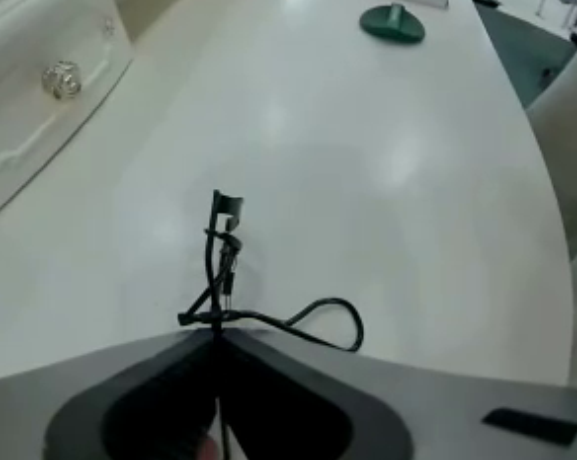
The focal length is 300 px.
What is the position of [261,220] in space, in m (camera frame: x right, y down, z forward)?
(-0.012, -0.004, 0.134)

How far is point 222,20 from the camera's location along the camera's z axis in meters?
0.221

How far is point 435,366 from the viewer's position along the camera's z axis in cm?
11.1

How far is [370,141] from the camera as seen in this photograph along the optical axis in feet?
0.520

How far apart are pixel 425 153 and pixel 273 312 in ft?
0.378

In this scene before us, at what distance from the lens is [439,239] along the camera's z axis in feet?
0.440

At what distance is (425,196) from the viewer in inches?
5.69

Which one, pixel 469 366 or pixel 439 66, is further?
pixel 439 66

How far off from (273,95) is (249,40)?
0.247 feet

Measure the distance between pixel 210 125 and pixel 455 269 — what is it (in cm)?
14.3

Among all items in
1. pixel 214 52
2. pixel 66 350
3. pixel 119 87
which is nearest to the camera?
pixel 66 350

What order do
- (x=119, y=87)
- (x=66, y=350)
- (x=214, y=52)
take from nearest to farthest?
(x=66, y=350) → (x=119, y=87) → (x=214, y=52)

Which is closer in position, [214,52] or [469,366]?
[469,366]

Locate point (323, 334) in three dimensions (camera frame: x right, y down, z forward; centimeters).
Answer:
(1.4, 3.9, 11.3)

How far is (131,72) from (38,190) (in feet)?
0.381

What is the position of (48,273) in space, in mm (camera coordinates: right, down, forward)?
(-111, 25, 113)

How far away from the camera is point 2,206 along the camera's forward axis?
0.125m

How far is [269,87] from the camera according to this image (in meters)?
0.177

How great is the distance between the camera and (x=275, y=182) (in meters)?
0.143

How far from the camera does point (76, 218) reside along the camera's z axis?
0.416ft

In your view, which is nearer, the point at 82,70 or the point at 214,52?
the point at 82,70

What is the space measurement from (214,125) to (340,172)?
2.98 inches

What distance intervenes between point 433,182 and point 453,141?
36 mm
